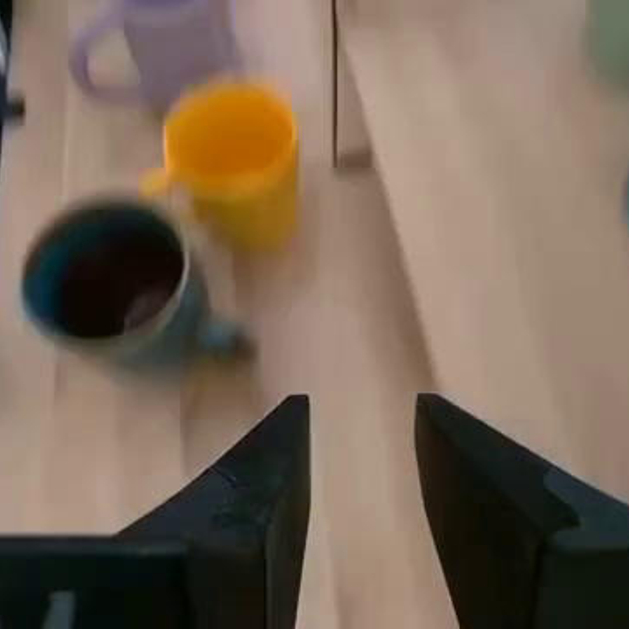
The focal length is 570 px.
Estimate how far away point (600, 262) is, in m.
0.27
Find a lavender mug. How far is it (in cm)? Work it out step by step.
Position in the image: (177, 28)
Edges: (70, 56), (235, 56)
Size in pixels = 235 - 70 = 165 px
Physical size ≈ 12.7 cm
Depth = focal length * physical size / size in pixels = 570 * 12.7 / 165 = 43.9 cm
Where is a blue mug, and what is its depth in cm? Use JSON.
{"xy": [112, 287], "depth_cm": 38.6}
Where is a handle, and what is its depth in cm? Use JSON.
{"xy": [112, 93], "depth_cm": 47.2}
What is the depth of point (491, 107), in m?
0.31
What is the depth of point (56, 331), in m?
0.32
